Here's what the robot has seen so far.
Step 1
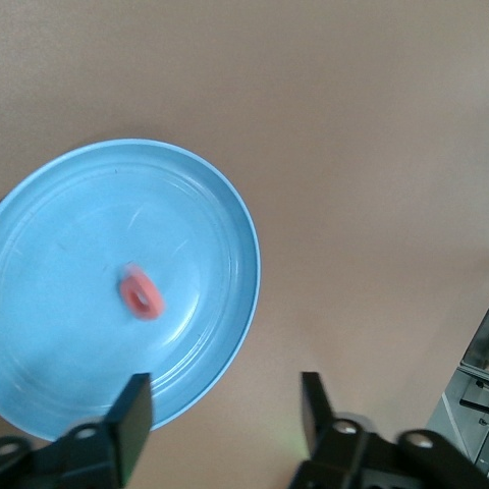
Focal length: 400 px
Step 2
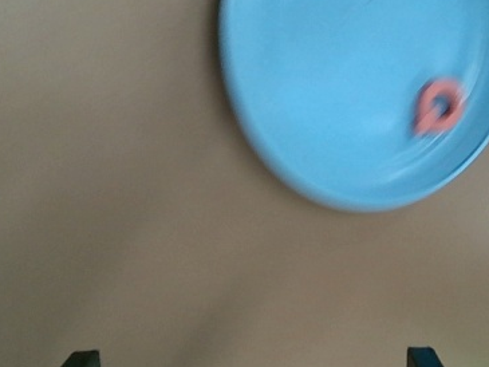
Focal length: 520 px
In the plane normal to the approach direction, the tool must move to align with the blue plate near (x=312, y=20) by 2.5 centimetres right and 12.6 centimetres up.
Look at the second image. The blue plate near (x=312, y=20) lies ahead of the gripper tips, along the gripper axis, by 13.5 centimetres.
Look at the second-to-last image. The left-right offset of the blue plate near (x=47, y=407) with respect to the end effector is 11.2 centimetres left.
